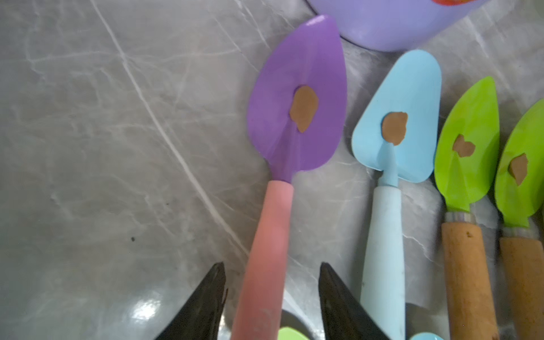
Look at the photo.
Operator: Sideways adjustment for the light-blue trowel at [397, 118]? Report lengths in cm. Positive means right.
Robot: 10.1
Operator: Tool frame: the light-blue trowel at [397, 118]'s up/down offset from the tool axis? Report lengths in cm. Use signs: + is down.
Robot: -5.3
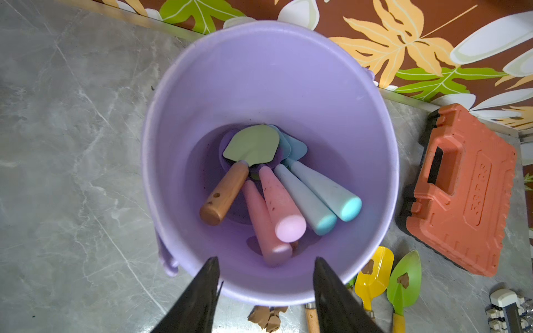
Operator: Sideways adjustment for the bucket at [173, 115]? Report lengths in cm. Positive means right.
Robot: -7.1
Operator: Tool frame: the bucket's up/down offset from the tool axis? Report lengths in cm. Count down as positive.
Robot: -5.5
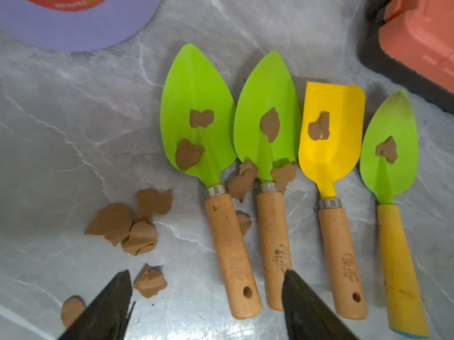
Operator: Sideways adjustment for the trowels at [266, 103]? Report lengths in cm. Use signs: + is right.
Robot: 5.7
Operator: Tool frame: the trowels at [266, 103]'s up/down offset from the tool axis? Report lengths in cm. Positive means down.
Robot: -4.0
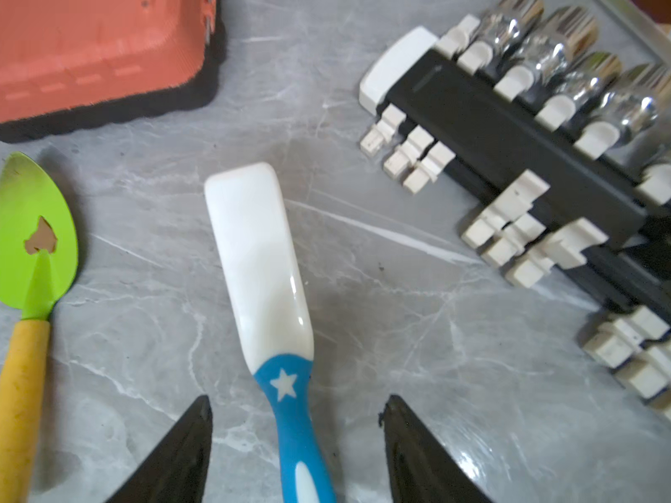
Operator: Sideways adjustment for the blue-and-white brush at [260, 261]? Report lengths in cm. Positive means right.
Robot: -1.7
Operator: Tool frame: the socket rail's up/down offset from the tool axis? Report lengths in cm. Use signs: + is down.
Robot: -7.6
